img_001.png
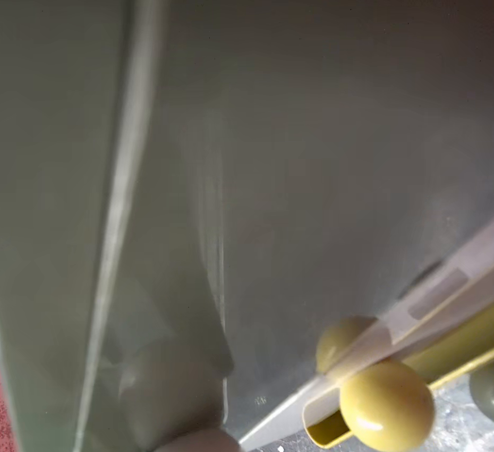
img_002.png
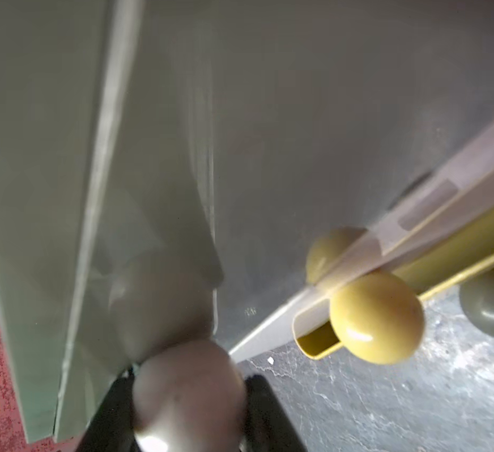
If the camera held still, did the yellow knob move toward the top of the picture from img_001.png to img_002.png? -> yes
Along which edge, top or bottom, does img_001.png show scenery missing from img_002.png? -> top
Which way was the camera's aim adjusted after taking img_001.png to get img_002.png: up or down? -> down
